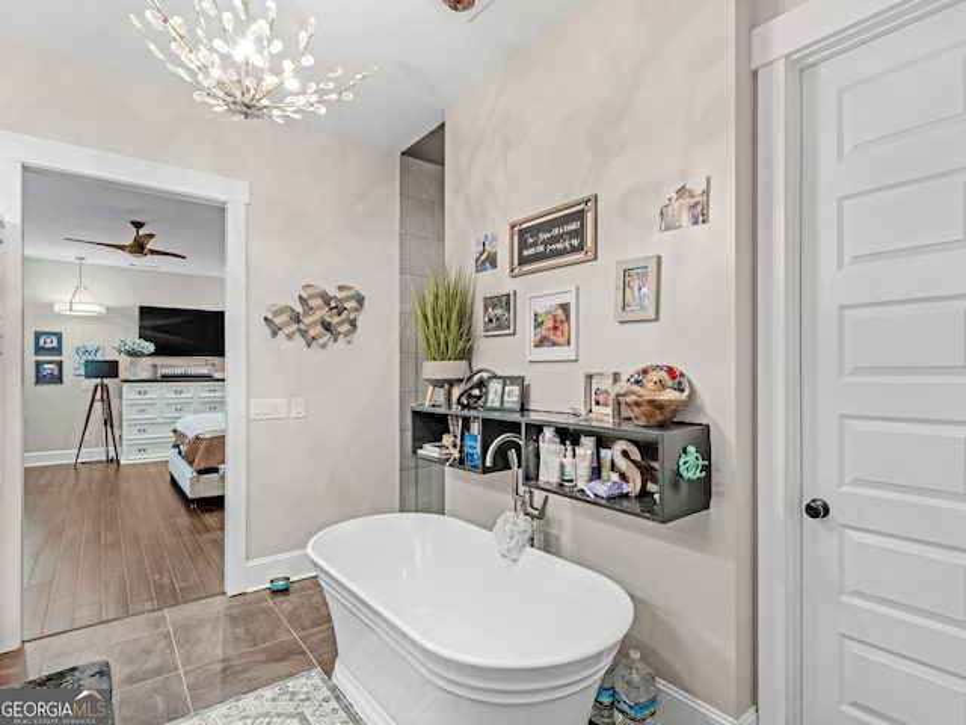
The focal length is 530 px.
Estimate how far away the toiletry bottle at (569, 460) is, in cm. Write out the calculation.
Edge pixels: (568, 441), (568, 485)
True size ≈ 17.2 cm
Size in pixels = 485 - 441 = 44 px
Distance = focal length · true size / size in pixels = 530 · 17.2 / 44 = 207.2 cm
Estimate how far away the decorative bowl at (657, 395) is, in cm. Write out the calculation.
Edge pixels: (615, 393), (690, 393)
True size ≈ 25.2 cm
Size in pixels = 690 - 615 = 75 px
Distance = focal length · true size / size in pixels = 530 · 25.2 / 75 = 178.1 cm
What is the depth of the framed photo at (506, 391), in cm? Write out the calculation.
Edge pixels: (484, 394), (524, 394)
True size ≈ 18.6 cm
Size in pixels = 524 - 484 = 40 px
Distance = focal length · true size / size in pixels = 530 · 18.6 / 40 = 246.4 cm
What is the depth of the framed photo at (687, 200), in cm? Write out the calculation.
Edge pixels: (709, 176), (659, 231)
True size ≈ 25.7 cm
Size in pixels = √((709 - 659)² + (231 - 176)²) = 74 px
Distance = focal length · true size / size in pixels = 530 · 25.7 / 74 = 184.1 cm
